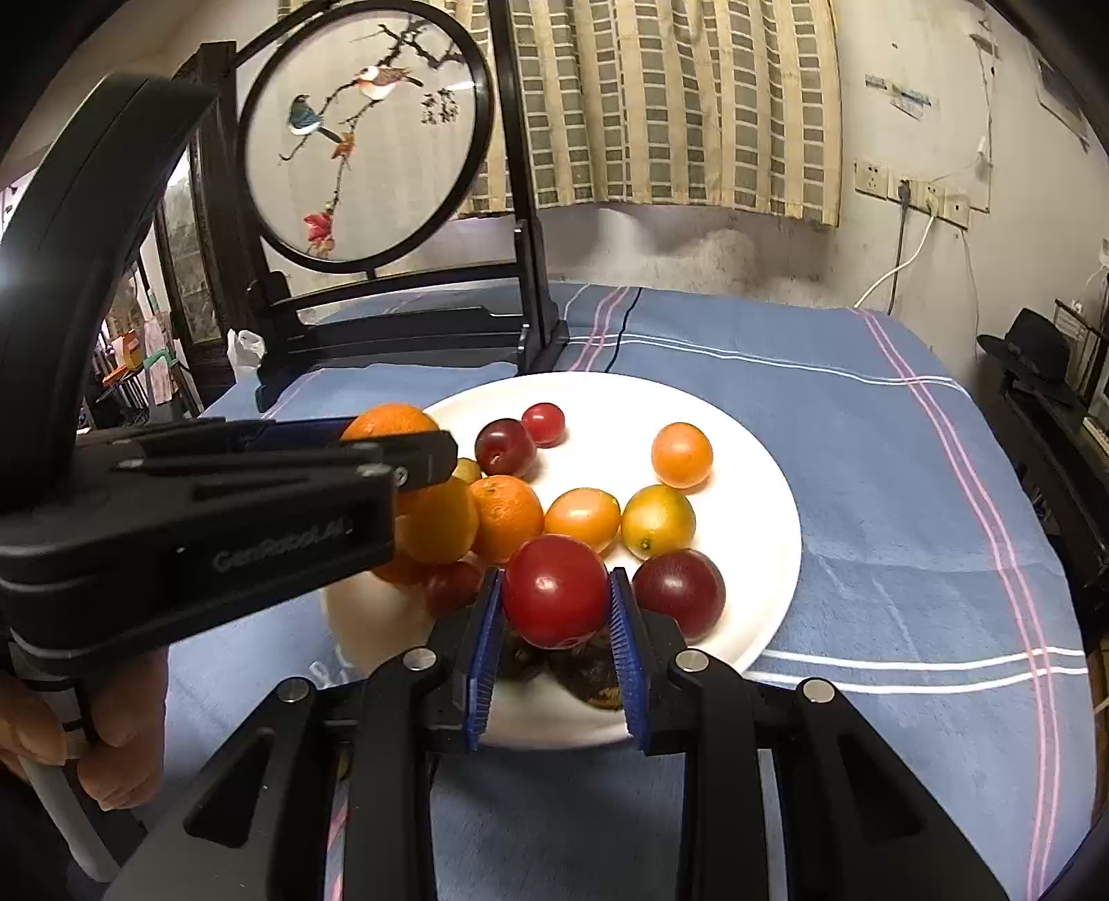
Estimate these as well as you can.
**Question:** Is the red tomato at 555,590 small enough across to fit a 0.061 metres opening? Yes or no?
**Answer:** yes

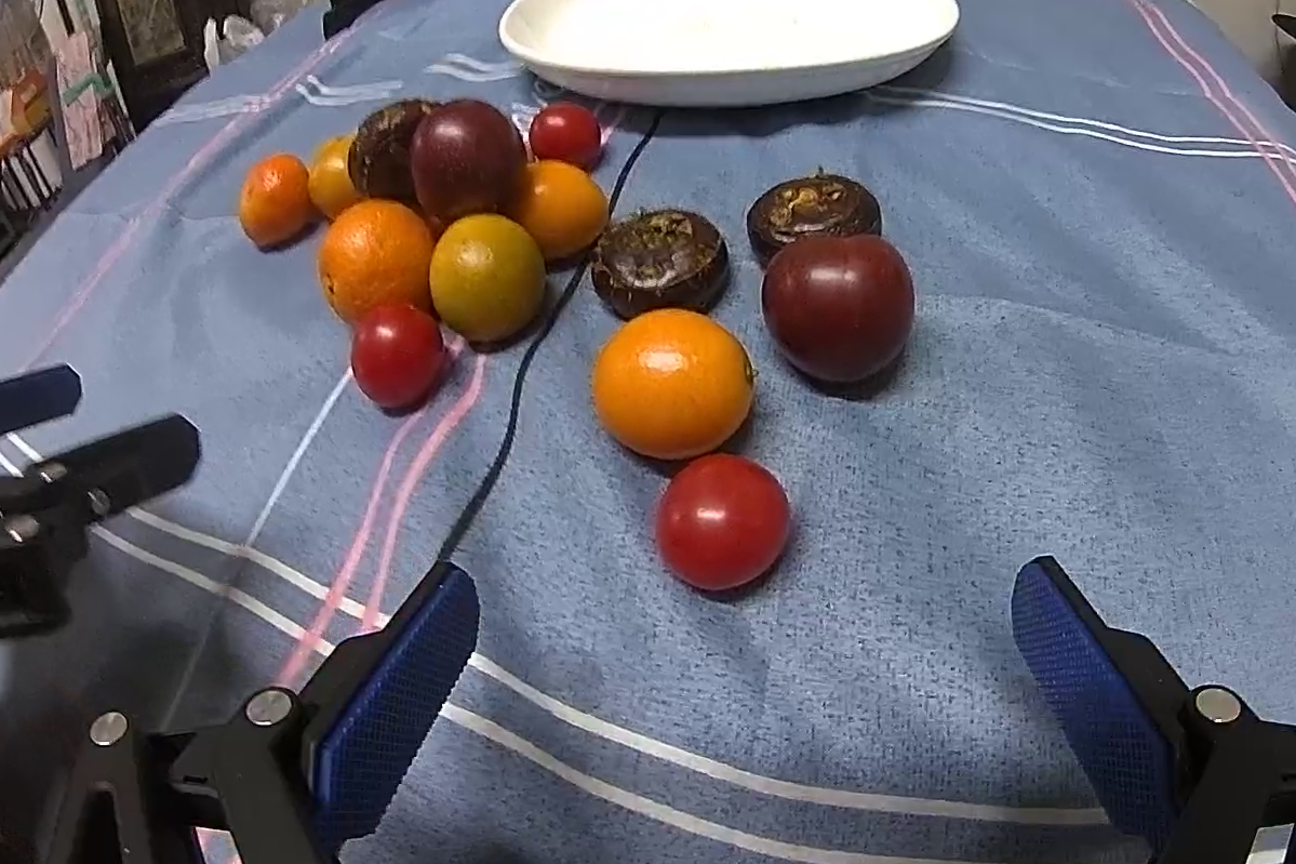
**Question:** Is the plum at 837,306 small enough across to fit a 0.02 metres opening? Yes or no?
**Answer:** no

